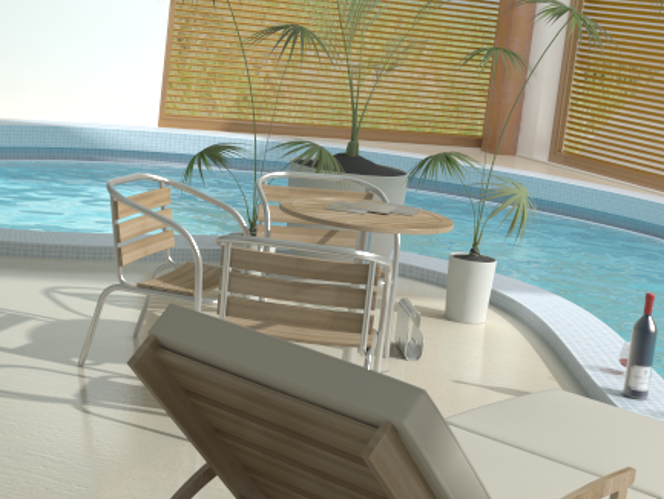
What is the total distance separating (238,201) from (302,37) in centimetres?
534

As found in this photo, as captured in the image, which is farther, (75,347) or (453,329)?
(453,329)

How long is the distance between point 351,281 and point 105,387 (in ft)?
3.79

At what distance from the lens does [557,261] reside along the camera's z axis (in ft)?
34.6

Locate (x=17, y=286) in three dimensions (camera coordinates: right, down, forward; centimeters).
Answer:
(-151, 18, 662)

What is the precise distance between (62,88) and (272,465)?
434 inches

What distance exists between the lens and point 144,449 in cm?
456

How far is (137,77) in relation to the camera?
45.4 feet

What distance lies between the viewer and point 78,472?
4.29 metres

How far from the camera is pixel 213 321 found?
9.24 feet

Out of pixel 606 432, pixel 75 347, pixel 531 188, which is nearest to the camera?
pixel 606 432

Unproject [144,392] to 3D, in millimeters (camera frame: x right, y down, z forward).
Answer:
(-705, 537, 5175)

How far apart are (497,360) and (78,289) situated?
2.07 m

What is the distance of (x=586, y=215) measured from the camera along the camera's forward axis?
13.0m

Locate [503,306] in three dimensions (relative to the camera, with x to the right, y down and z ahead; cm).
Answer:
(93, 31, 736)

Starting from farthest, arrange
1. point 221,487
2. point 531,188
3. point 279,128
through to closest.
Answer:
point 279,128 → point 531,188 → point 221,487

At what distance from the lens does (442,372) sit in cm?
594

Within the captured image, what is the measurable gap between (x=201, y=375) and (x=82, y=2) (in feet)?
36.7

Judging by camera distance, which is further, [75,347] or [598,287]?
[598,287]

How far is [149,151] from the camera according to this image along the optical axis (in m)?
13.3

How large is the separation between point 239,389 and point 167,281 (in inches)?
109

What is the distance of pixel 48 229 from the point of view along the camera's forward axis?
946 centimetres

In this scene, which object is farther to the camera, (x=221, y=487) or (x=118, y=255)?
(x=118, y=255)
